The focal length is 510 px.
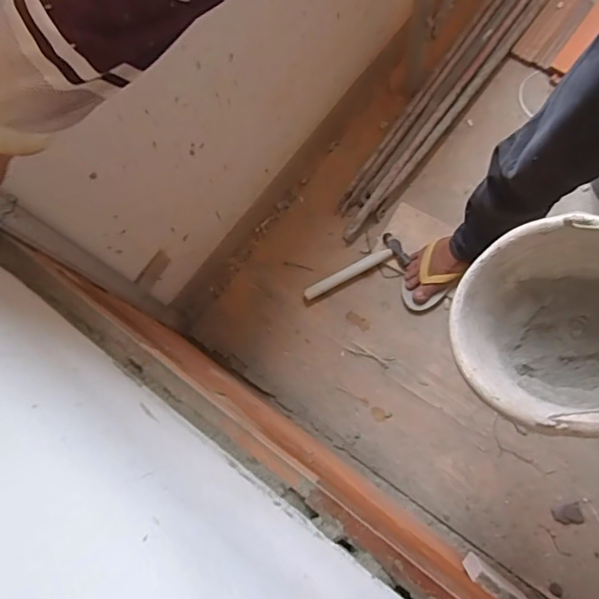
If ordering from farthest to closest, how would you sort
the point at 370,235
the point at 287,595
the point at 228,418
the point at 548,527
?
1. the point at 370,235
2. the point at 548,527
3. the point at 228,418
4. the point at 287,595

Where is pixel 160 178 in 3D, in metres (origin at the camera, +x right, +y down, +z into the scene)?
(-0.220, -0.194, 0.834)

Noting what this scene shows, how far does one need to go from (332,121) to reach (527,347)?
2.684 ft

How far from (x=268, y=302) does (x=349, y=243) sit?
0.777 feet

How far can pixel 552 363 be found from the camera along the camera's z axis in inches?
26.68

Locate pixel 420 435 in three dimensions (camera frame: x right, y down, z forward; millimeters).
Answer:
(267, 295, 1085)

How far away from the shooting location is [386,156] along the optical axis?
121.8 cm

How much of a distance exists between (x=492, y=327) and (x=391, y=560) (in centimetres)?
32.8

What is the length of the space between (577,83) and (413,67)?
0.769m

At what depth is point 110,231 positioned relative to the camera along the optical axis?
0.809 m

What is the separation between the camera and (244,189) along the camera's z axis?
1.074m

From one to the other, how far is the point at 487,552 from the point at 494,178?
737 millimetres

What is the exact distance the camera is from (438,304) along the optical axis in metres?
1.136

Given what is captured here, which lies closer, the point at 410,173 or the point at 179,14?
the point at 179,14

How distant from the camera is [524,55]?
4.176 feet

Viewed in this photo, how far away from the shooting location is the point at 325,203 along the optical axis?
124.8cm

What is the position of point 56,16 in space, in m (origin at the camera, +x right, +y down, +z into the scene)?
(-0.147, -0.173, 0.321)

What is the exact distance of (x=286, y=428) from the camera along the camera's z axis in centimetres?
109.5

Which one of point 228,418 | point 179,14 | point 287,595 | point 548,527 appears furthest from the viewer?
point 548,527

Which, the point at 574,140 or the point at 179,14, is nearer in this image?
the point at 179,14

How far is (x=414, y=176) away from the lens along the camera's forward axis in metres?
1.217

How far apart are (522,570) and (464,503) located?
0.163 metres

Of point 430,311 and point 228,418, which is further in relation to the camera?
point 430,311
